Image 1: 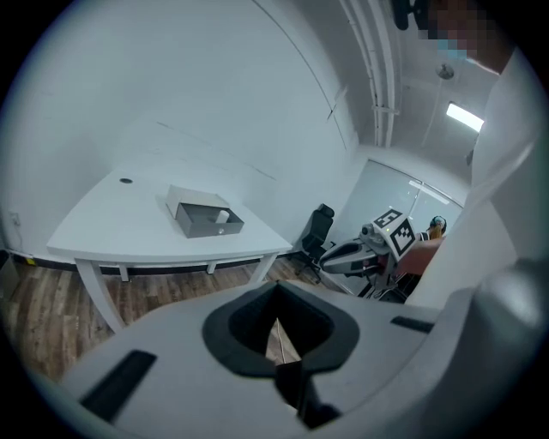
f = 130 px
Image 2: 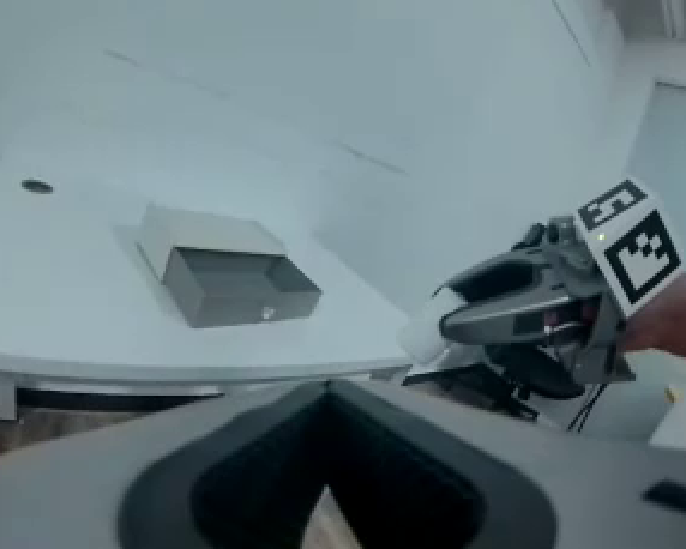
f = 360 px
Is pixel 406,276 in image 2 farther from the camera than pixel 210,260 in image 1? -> yes
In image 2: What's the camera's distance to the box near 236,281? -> approx. 62.5 cm
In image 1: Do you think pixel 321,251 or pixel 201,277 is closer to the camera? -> pixel 201,277
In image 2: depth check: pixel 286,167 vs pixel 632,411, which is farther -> pixel 632,411
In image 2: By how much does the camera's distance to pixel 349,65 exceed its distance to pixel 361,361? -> approx. 33.4 cm
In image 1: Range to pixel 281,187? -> approx. 129.6 cm
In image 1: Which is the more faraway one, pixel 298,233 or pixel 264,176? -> pixel 298,233
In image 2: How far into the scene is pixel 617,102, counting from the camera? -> approx. 197.5 cm
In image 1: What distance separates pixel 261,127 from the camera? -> approx. 82.0 cm
